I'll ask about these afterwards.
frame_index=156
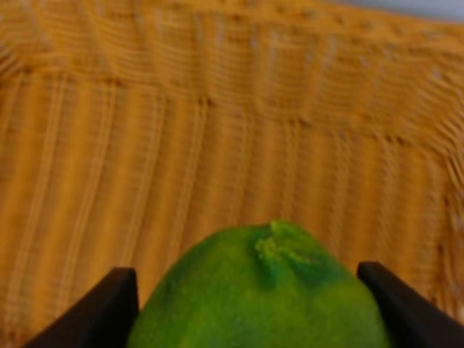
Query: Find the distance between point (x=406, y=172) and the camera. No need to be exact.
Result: 223 millimetres
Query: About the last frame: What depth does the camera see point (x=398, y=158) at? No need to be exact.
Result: 224 millimetres
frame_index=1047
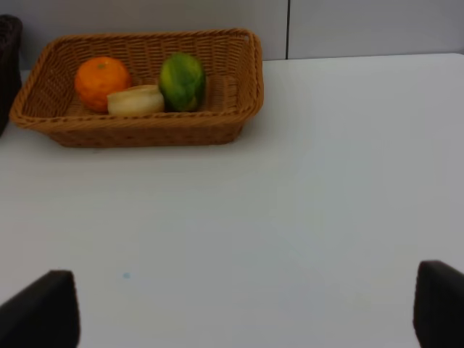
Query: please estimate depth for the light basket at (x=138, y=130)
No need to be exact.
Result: 525 millimetres
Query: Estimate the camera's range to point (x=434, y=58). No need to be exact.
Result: 668 millimetres
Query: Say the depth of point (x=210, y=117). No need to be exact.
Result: 497 millimetres
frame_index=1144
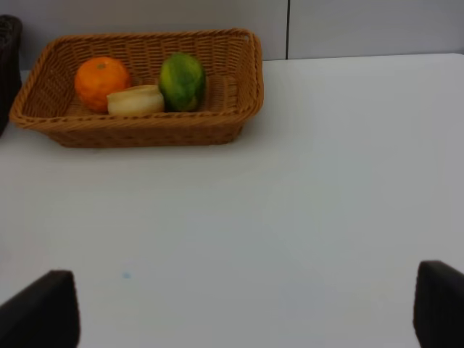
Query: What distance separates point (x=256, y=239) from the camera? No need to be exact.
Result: 454 millimetres
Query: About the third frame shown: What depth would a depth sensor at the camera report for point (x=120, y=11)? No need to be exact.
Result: 636 millimetres
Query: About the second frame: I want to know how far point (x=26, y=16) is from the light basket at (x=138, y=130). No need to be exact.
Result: 282 millimetres
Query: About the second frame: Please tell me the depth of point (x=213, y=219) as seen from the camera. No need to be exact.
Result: 476 millimetres
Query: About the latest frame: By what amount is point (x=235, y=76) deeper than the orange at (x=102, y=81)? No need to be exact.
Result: 85 millimetres
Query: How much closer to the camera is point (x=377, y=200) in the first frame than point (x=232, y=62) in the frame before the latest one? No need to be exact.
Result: 424 millimetres
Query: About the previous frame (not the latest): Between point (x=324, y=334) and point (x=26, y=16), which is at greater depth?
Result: point (x=26, y=16)
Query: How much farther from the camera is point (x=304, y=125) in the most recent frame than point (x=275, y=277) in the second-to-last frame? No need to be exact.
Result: 158 millimetres
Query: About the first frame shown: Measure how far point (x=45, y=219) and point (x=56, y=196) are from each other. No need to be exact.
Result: 12 millimetres
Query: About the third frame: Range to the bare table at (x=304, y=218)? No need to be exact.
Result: 469 millimetres
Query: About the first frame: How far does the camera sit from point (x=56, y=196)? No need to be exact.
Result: 221 millimetres
